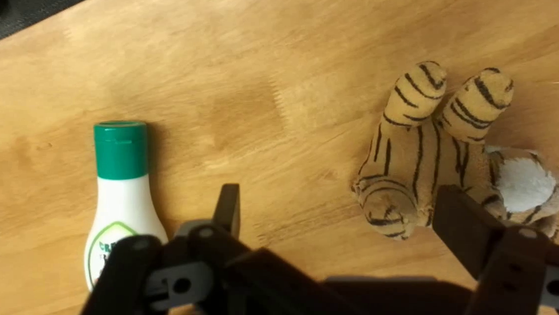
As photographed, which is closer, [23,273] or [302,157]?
[302,157]

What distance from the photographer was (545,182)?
20.3cm

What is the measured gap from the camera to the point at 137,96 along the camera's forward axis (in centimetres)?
27.6

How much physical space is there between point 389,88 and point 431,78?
0.057 meters

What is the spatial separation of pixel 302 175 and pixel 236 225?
147 mm

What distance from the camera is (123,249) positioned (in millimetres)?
103

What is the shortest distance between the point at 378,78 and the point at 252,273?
7.99 inches

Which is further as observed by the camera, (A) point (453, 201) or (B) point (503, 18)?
(B) point (503, 18)

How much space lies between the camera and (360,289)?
93 mm

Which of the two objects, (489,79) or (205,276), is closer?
(205,276)

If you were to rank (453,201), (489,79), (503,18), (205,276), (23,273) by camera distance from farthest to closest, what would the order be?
(23,273), (503,18), (489,79), (453,201), (205,276)

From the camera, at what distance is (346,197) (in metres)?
0.279

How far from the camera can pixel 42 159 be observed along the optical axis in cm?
29.5

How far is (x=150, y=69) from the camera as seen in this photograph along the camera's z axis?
270mm

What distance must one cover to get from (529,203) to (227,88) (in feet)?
0.665

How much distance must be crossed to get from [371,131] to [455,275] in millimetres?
132

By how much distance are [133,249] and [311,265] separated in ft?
0.699

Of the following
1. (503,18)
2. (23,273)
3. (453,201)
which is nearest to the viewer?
(453,201)

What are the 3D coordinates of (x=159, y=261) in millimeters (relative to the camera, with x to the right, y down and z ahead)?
(-35, 30, 103)

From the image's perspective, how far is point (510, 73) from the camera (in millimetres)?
249

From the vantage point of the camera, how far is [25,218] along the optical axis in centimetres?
30.9

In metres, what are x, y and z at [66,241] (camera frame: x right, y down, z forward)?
(-0.186, 0.073, 0.310)

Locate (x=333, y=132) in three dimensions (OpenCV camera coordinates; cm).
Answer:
(3.9, -1.8, 26.9)
